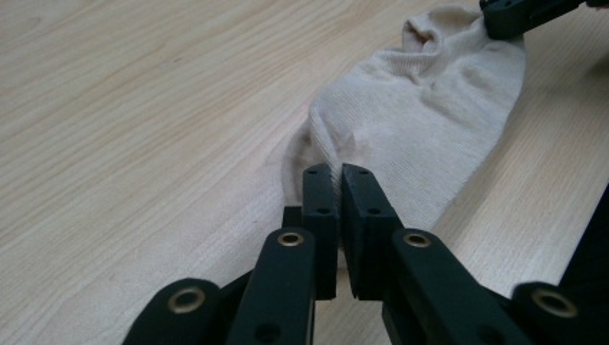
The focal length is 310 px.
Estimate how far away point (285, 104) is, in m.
0.191
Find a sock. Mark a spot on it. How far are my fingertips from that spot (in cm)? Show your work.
Where the fingertips would meet: at (332, 190), depth ≈ 11.2 cm
Sock: at (407, 118), depth ≈ 15.3 cm
Forward = object depth - fingertip depth = 15.3 - 11.2 = 4.1 cm
Right of the fingertips ≈ 4.1 cm
Down from the fingertips ≈ -3.3 cm
Total distance = √(forward² + right² + down²) = √(4.1² + 4.1² + (-3.3)²) = 6.7 cm
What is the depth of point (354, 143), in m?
0.139
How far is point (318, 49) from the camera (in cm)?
21.9
